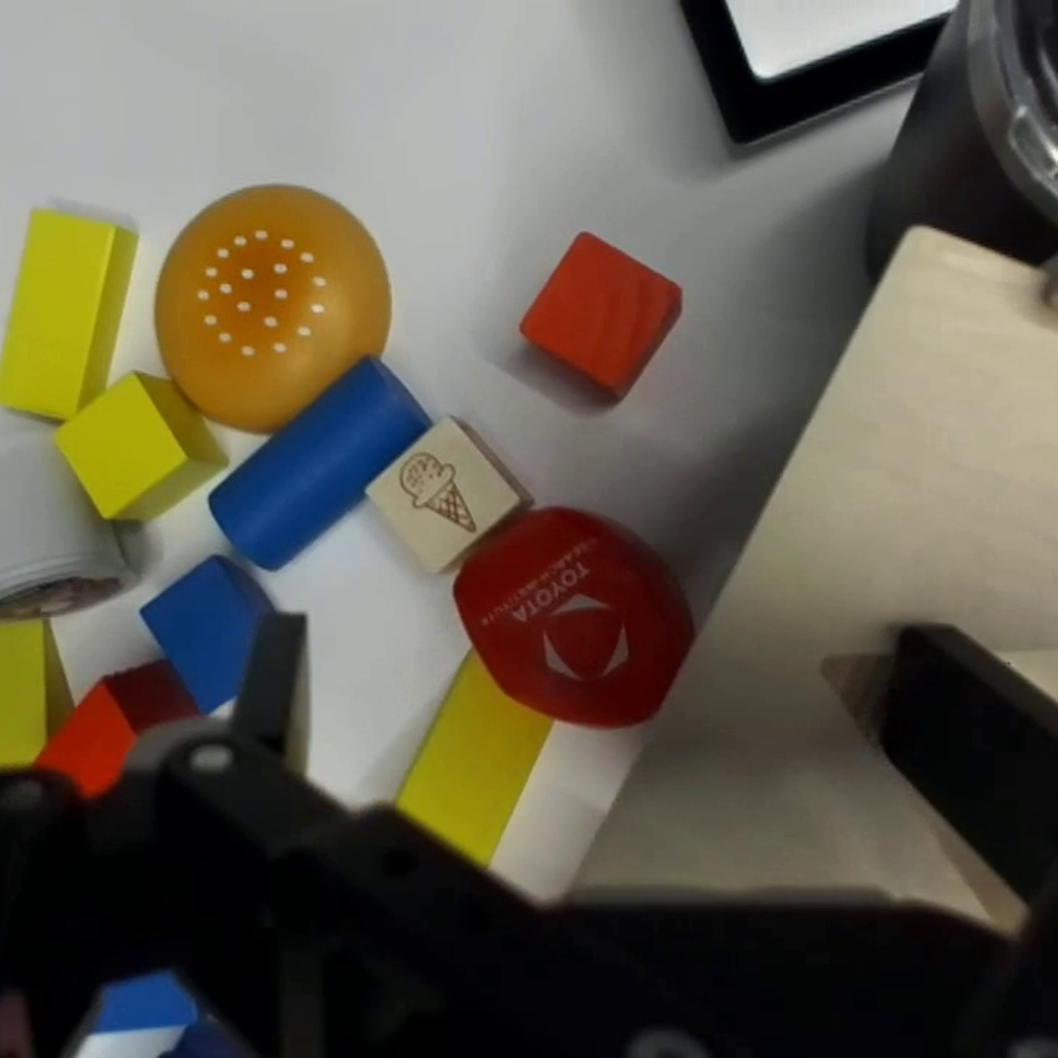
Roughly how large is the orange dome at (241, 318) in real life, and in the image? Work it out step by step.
Actual span ≈ 6.7 cm
Endpoints: (169, 372), (364, 228)
Apparent span = √((364 - 169)² + (372 - 228)²) = 242 px
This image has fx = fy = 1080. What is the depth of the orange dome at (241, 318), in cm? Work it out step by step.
Distance = focal length · actual span / apparent span = 1080 · 6.7 / 242 = 29.9 cm
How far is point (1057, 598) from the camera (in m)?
0.151
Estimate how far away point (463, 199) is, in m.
0.296
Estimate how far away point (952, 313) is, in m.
0.153
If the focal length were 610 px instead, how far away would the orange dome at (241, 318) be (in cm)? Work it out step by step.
Distance = focal length · actual span / apparent span = 610 · 6.7 / 242 = 16.9 cm
